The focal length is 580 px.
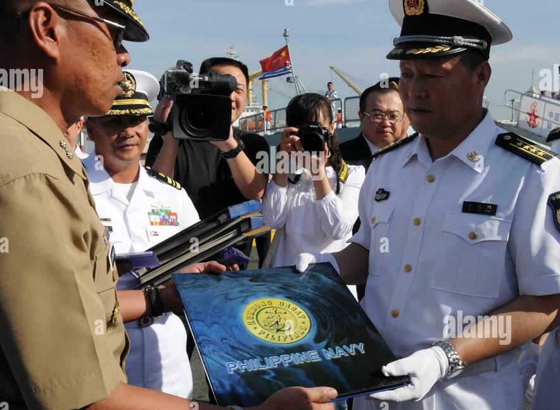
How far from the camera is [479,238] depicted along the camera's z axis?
2133 millimetres

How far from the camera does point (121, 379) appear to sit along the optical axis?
146 centimetres

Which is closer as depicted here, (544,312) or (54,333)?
(54,333)

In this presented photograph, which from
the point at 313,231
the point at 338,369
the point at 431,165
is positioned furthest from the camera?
the point at 313,231

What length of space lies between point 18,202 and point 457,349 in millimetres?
1503

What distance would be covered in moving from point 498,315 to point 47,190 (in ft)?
5.17

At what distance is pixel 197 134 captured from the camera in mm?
3146

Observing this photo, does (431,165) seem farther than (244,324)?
Yes

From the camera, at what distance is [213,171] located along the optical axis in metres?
4.36

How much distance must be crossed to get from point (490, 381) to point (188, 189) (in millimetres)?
2687

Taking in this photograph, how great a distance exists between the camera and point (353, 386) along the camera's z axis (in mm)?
1784

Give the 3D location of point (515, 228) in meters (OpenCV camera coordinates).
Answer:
(0.87, 0.09, 2.11)

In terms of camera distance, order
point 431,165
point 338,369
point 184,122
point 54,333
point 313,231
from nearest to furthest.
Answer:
point 54,333 → point 338,369 → point 431,165 → point 184,122 → point 313,231

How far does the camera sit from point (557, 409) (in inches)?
97.7

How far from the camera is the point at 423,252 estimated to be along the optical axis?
2260 millimetres

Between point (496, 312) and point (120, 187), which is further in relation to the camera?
point (120, 187)

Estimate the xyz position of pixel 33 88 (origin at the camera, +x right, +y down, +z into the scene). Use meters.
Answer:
(-0.67, -0.32, 1.58)

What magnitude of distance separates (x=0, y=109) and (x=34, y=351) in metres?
0.64

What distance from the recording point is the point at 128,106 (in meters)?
3.40

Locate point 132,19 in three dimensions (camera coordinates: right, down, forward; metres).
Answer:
(-0.43, -0.55, 1.69)

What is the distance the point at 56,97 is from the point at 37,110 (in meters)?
0.09

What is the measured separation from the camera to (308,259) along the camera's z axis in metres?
2.34

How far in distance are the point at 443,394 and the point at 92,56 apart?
65.8 inches
